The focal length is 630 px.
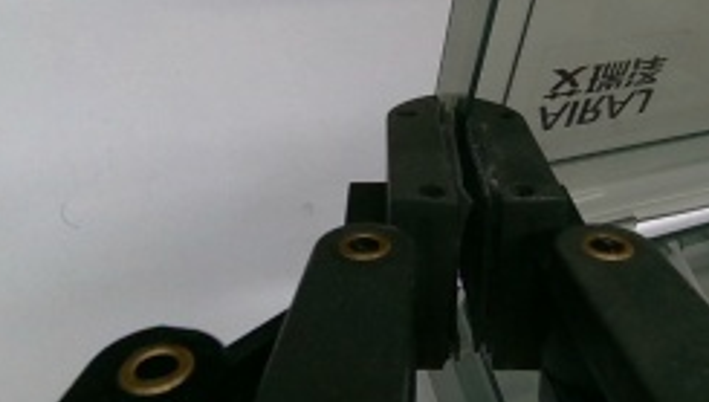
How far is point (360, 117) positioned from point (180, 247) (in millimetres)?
62

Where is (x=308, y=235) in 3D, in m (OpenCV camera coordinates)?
(-0.011, 0.009, 0.165)

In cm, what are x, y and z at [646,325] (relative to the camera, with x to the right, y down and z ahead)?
(2.9, 1.2, 6.1)

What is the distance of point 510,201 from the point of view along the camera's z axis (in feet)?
0.27

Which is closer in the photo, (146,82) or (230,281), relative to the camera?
(230,281)

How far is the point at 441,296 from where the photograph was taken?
0.08 metres

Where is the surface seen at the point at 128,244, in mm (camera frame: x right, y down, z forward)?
(-54, 10, 158)

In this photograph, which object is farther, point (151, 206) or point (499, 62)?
point (151, 206)

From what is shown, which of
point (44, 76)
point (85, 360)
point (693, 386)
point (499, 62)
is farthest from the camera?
point (44, 76)

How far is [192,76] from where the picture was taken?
0.18 meters

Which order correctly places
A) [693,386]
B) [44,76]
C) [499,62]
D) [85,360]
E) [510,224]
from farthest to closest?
1. [44,76]
2. [85,360]
3. [499,62]
4. [510,224]
5. [693,386]

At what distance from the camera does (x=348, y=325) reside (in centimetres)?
6.4

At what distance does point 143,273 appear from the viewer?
155mm

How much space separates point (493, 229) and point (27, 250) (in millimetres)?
118

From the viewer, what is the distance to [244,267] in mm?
159

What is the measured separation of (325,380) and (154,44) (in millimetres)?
155

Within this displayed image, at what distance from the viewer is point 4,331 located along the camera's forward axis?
14.6 centimetres

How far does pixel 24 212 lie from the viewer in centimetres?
15.9

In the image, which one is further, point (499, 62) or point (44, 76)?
point (44, 76)

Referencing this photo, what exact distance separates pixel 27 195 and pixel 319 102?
0.08 m

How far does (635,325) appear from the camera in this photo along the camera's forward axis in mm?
62

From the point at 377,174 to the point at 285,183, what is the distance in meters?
0.03

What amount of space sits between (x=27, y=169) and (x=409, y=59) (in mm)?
111
